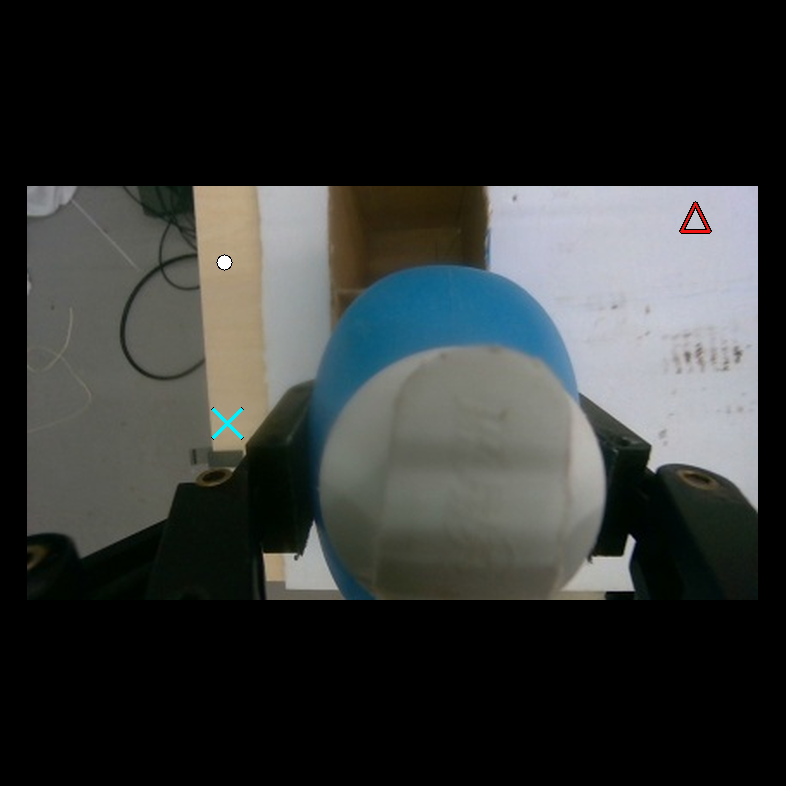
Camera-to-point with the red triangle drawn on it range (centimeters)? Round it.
36 centimeters, roughly.
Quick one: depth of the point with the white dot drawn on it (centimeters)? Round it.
41 centimeters.
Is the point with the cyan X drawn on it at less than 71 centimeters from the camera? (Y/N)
Y
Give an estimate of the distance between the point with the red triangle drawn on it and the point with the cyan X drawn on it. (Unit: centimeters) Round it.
Around 53 centimeters, point to point.
